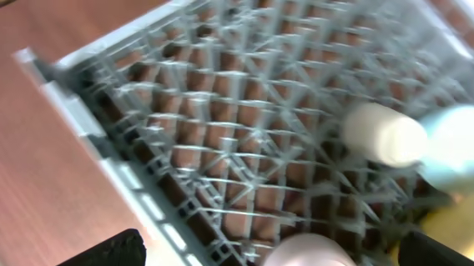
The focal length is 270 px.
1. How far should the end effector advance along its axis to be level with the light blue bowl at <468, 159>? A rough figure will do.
Still 0.22 meters.
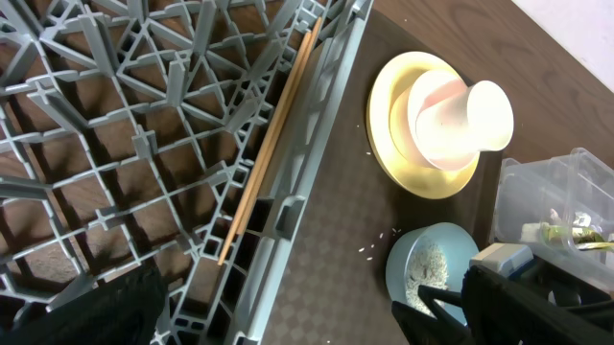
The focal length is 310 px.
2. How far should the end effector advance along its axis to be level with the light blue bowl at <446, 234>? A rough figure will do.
Still 0.22 meters.
